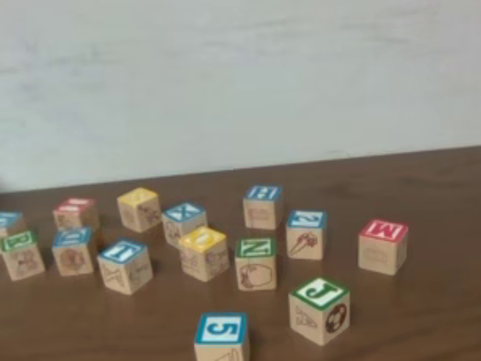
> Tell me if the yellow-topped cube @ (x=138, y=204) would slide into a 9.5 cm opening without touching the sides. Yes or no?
yes
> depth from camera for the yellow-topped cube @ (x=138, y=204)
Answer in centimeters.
49.8 cm
